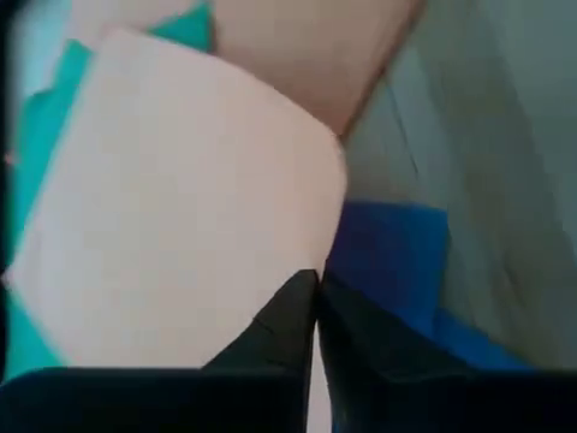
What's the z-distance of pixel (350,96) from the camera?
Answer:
19.7 cm
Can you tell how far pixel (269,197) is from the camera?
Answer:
18.3 cm
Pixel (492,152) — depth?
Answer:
16.2 cm
